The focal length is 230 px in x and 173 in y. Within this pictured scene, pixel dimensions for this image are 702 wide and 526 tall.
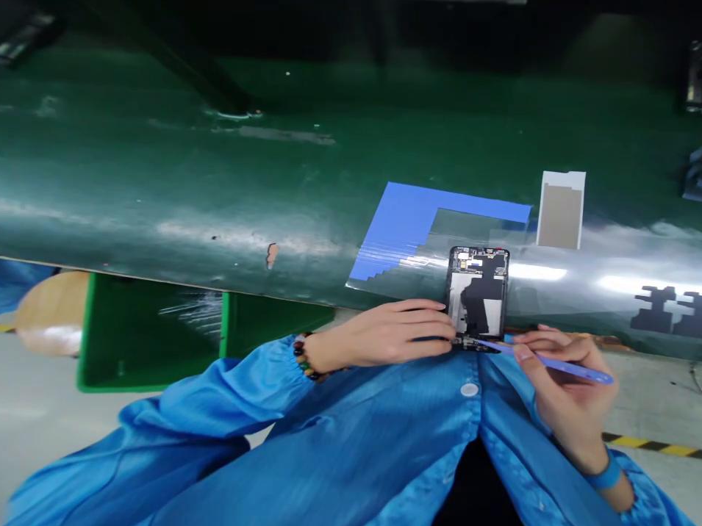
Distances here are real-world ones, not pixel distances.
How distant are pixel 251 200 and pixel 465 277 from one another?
0.333m

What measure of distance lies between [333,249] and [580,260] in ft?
1.069

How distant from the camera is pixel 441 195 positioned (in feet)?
0.954

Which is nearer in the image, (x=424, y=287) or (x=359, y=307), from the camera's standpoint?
(x=424, y=287)

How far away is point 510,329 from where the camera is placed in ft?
0.826

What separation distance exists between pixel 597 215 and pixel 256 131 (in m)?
0.515

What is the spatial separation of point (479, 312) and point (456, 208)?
0.183m

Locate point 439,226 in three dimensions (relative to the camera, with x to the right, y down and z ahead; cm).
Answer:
(11.6, -6.5, 28.7)

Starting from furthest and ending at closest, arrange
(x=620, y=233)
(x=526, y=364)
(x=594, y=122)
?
(x=594, y=122) → (x=620, y=233) → (x=526, y=364)

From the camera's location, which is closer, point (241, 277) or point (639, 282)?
point (639, 282)

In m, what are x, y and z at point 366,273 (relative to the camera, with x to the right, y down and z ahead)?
(0.021, 0.019, 0.310)

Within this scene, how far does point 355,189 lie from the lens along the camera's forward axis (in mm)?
331

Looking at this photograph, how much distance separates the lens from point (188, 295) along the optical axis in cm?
80.4

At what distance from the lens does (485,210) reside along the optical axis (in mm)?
267

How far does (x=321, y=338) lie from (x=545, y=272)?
29.3 centimetres

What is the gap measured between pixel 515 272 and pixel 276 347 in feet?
1.010

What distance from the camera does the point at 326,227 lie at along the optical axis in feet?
1.105

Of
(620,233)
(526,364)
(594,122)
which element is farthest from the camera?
(594,122)

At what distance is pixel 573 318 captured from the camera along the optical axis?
21.7 cm

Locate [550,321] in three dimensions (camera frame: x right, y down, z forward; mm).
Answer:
(241, 97, 227)

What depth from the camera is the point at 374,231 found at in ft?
1.033

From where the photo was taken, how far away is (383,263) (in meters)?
0.305

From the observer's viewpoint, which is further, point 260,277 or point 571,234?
point 260,277
